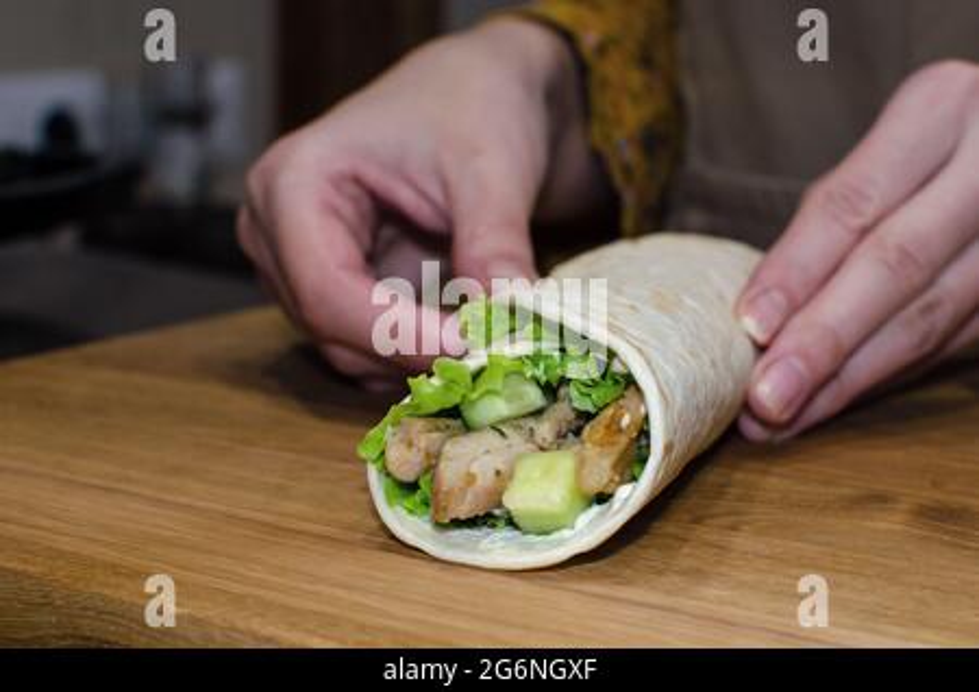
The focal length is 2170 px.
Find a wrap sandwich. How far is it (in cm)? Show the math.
Pixel: (568, 403)
Endpoints: (394, 534), (756, 260)
Span in pixels = sqrt((756 - 394)**2 + (534 - 260)**2) = 454 px
Real span ~ 11.2 cm
Depth = focal length * real span / span in pixels = 2170 * 11.2 / 454 = 53.5 cm
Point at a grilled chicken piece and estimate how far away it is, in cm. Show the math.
Pixel: (610, 445)
Endpoints: (590, 492), (634, 386)
Span in pixels = sqrt((634 - 590)**2 + (492 - 386)**2) = 115 px
Real span ~ 2.8 cm
Depth = focal length * real span / span in pixels = 2170 * 2.8 / 115 = 52.8 cm
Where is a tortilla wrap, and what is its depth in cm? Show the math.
Pixel: (655, 355)
Endpoints: (481, 564), (738, 246)
Span in pixels = sqrt((738 - 481)**2 + (564 - 246)**2) = 409 px
Real span ~ 10.6 cm
Depth = focal length * real span / span in pixels = 2170 * 10.6 / 409 = 56.2 cm
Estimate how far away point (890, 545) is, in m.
0.528
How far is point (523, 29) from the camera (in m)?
0.731
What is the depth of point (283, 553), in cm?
51.3
